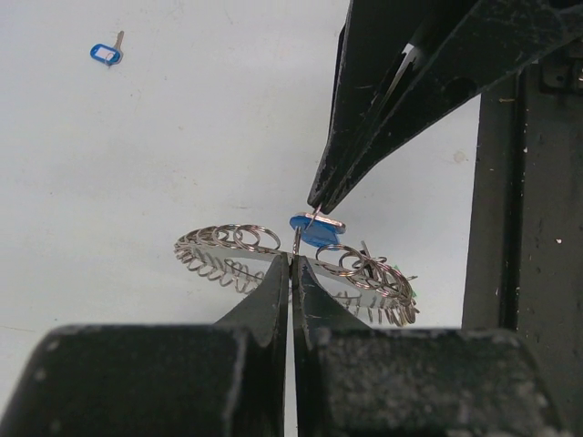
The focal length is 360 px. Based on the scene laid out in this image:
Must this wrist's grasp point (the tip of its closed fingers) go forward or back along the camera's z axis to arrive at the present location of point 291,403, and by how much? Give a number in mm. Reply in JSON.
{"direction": "back", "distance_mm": 67}

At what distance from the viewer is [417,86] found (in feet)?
0.337

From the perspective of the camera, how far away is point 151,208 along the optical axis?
0.394 meters

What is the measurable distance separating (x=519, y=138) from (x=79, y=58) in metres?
0.548

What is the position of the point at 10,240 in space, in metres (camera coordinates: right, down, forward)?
(-0.333, 0.023, 0.413)

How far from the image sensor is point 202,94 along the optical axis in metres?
0.426

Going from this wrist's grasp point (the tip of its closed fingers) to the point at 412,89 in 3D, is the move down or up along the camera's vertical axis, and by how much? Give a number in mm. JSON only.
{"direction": "up", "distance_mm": 57}

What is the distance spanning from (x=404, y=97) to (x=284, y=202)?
10.45 inches

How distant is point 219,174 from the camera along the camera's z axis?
0.391 m

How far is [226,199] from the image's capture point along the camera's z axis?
1.251 feet

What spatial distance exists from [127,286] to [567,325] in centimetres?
41.0

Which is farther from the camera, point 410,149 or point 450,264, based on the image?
point 410,149

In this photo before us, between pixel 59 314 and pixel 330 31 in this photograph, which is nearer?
pixel 59 314

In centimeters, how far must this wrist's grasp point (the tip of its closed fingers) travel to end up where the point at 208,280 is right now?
23.0

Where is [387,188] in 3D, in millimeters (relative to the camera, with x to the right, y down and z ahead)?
(93, -32, 355)

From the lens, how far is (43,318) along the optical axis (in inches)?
14.86

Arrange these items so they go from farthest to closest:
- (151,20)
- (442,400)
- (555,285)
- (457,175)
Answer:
1. (151,20)
2. (457,175)
3. (555,285)
4. (442,400)

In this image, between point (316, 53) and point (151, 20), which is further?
point (151, 20)

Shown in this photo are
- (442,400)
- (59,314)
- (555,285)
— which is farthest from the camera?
(59,314)

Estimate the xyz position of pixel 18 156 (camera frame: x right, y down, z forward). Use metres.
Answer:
(-0.351, -0.083, 0.448)

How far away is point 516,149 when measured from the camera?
13.72 inches

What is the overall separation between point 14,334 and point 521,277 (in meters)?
0.509

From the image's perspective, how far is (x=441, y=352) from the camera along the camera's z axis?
3.3cm

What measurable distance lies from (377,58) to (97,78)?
47.8cm

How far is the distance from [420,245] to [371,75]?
25.6cm

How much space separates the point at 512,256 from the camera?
1.052 feet

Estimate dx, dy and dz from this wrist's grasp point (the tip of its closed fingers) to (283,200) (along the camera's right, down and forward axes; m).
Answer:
(-0.009, -0.039, 0.220)
